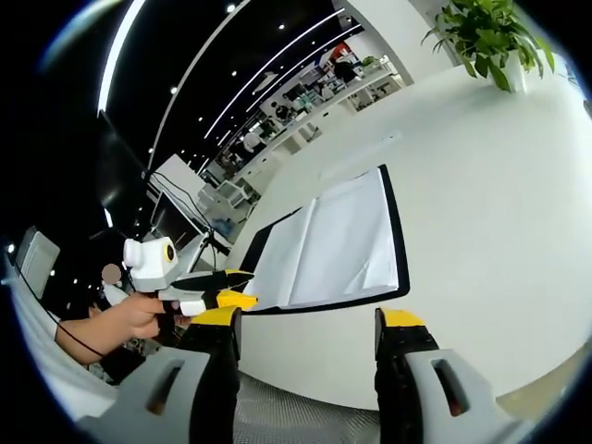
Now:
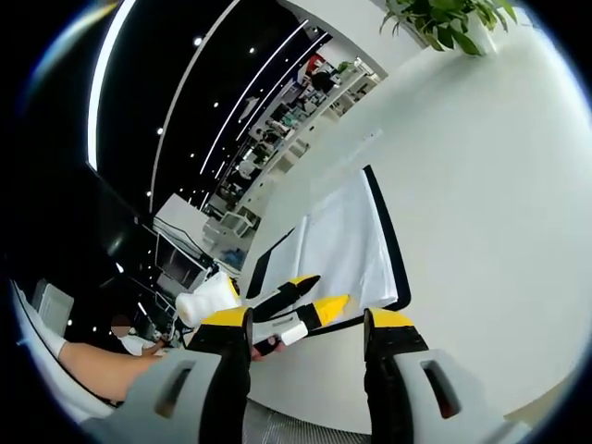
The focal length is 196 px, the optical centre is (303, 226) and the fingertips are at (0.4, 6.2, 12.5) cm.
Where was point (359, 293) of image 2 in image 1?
[362, 278]
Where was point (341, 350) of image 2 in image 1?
[342, 327]
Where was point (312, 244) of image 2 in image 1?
[318, 227]
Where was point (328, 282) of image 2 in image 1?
[333, 264]
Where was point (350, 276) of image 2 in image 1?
[354, 261]
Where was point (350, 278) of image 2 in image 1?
[354, 264]
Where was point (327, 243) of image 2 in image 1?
[335, 229]
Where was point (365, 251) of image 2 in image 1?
[372, 242]
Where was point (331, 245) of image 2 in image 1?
[338, 231]
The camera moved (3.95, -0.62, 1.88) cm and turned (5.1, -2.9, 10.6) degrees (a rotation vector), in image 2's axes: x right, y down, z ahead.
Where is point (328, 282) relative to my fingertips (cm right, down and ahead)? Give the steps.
In image 1: (333, 264)
Lens distortion: small
Corrected for the turn = (333, 264) rotated by (-5.1, 2.9, -10.6) degrees = (352, 275)
Shift in x = 352 − 328 = 24 px
Pixels from centre = 352 − 303 = 49 px
Depth = (focal length × move right − pixels from centre × move ahead) / shift = (196 × 3.95 − 49 × 1.88) / 24 = (774.2 − 92.12) / 24 = 682.08 / 24 = 28.4 cm
Right of the camera ≈ 3.7 cm
Down from the camera ≈ 8.5 cm
From the fingertips = (right, down, depth) − fingertips = (3.7, 8.5, 28.4) − (0.4, 6.2, 12.5) = (3.3, 2.3, 15.9) cm
Is that point where the fingertips would close? no
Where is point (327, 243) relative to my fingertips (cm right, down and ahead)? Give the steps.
In image 1: (335, 229)
Lens distortion: small
Corrected for the turn = (335, 229) rotated by (-5.1, 2.9, -10.6) degrees = (347, 240)
Shift in x = 347 − 327 = 20 px
Pixels from centre = 347 − 303 = 44 px
Depth = (focal length × move right − pixels from centre × move ahead) / shift = (196 × 3.95 − 44 × 1.88) / 20 = (774.2 − 82.72) / 20 = 691.48 / 20 = 34.6 cm
Right of the camera = (x − centre x) × depth / focal length = (327 − 303) × 34.6 / 196 = 4.2 cm
Down from the camera = (y − centre y) × depth / focal length = (243 − 226) × 34.6 / 196 = 3.0 cm
From the fingertips = (right, down, depth) − fingertips = (4.2, 3.0, 34.6) − (0.4, 6.2, 12.5) = (3.8, -3.2, 22.1) cm
Is that point where the fingertips would close? no
